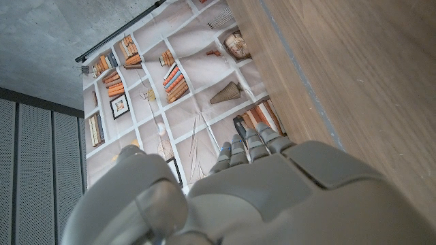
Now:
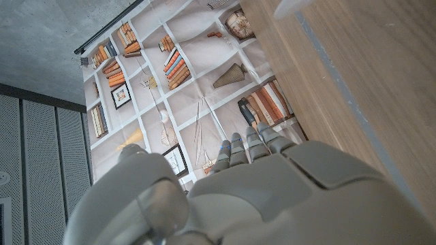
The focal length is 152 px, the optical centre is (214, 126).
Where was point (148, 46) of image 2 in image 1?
[148, 59]
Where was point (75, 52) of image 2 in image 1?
[77, 60]
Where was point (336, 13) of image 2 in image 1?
[318, 59]
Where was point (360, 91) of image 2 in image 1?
[340, 127]
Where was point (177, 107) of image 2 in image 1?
[174, 121]
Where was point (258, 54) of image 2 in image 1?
[254, 74]
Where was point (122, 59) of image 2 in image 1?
[123, 70]
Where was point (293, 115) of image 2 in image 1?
[285, 134]
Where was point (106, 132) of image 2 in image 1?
[103, 141]
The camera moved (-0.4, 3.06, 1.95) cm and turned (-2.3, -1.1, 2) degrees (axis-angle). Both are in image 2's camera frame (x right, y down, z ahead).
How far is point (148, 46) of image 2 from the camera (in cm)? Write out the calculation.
In image 1: (148, 59)
Lens distortion: small, but non-square pixels can throw off triangulation
Depth ≈ 74.9 cm
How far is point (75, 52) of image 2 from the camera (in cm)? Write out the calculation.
In image 1: (77, 60)
Lens distortion: small, but non-square pixels can throw off triangulation
Depth ≈ 93.1 cm
